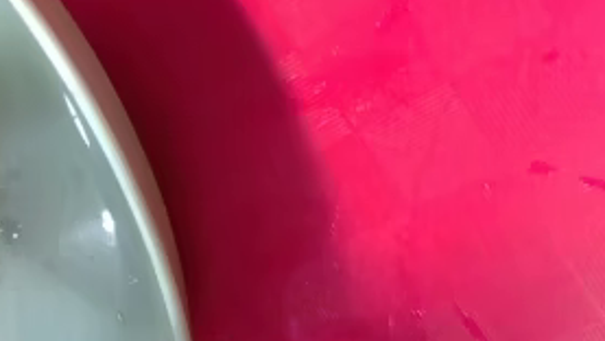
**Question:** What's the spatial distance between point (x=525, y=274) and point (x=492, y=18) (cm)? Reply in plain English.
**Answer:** The distance of point (x=525, y=274) from point (x=492, y=18) is about 3.3 cm.

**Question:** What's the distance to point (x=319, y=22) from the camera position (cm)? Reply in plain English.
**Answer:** From the lens, point (x=319, y=22) is about 8.2 cm away.

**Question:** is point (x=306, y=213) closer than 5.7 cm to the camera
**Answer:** no

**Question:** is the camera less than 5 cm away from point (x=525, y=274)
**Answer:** no

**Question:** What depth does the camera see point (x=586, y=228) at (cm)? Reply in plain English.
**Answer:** Seen from the camera, point (x=586, y=228) lies at a depth of 8.9 cm.

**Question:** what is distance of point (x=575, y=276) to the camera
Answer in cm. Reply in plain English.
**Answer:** The range from the camera to point (x=575, y=276) is 9.2 cm.

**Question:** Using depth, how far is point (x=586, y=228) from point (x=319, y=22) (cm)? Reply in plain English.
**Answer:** The vector from point (x=586, y=228) to point (x=319, y=22) has a length of 3.9 cm.

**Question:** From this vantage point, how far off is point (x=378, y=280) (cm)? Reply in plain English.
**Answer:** From the lens, point (x=378, y=280) is about 9.6 cm away.

